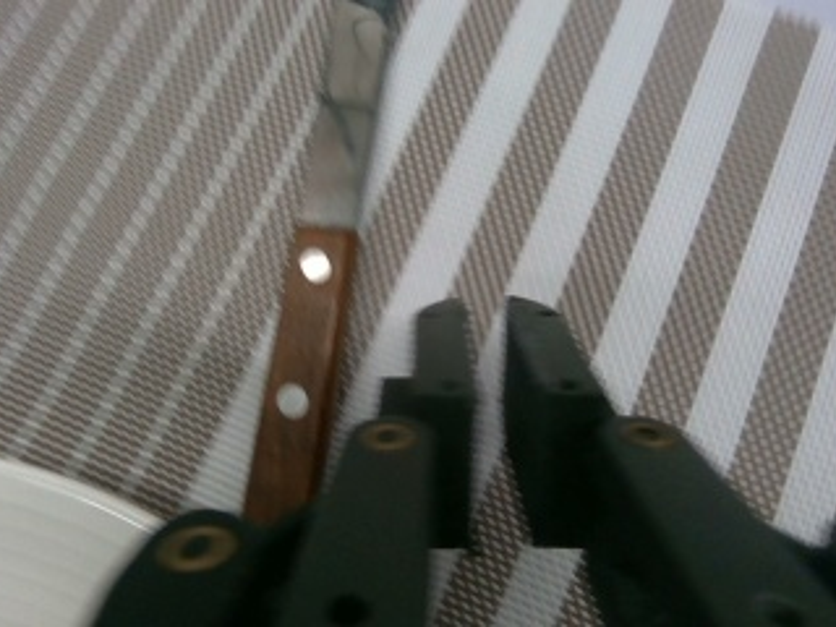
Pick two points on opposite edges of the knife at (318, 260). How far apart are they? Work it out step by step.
Actual span ~ 1.3 cm
Endpoints: (291, 256), (353, 267)
Apparent span = sqrt((353 - 291)**2 + (267 - 256)**2) = 63 px
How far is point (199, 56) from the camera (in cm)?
13.5
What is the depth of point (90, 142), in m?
0.131
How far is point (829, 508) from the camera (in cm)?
11.5
